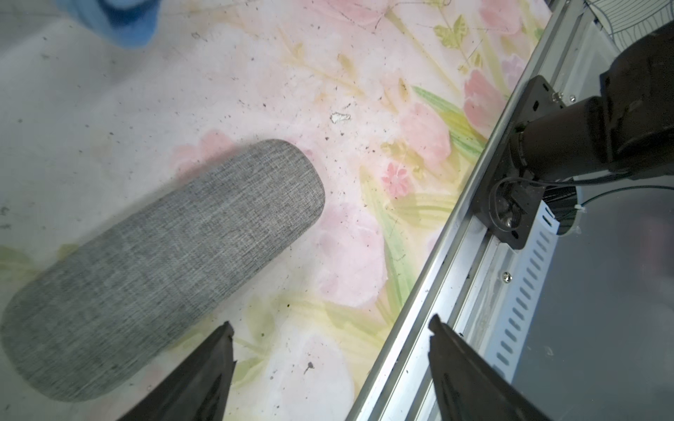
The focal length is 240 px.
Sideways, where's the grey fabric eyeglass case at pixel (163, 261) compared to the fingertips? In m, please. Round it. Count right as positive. -0.08
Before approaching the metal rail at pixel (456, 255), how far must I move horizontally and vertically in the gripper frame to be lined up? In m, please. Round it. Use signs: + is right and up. (+0.12, -0.05)
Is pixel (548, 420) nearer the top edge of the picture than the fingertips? no
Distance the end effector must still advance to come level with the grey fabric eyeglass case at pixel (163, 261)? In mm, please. 27
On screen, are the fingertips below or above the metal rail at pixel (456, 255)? below
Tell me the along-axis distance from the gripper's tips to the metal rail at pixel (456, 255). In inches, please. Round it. 5
